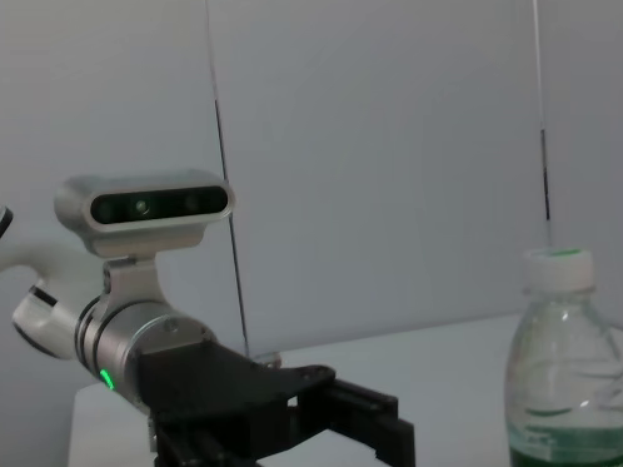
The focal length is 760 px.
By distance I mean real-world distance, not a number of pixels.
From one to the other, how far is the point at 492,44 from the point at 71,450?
64.7 cm

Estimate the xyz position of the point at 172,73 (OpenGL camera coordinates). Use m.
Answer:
(-0.151, 0.174, -0.824)

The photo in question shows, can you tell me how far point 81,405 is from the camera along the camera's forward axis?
756mm

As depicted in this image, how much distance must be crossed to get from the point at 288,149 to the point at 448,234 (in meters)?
0.227

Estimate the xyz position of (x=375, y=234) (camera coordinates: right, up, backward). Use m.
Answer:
(0.077, -0.002, -0.910)

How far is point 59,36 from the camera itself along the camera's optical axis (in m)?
0.792

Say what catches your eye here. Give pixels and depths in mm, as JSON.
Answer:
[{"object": "bottle", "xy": [571, 431], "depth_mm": 354}]

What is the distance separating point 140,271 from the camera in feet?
1.230

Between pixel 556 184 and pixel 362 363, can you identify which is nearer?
pixel 362 363

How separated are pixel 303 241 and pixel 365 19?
0.264 m

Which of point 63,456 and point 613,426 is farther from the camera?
point 63,456

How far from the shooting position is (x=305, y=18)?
0.856 meters

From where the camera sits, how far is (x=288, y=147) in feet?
2.854

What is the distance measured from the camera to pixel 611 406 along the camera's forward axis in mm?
357

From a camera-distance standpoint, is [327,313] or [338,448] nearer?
[338,448]

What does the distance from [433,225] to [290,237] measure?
0.179 m

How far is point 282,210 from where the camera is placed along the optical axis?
2.879ft

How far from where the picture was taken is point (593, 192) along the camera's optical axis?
0.877 metres
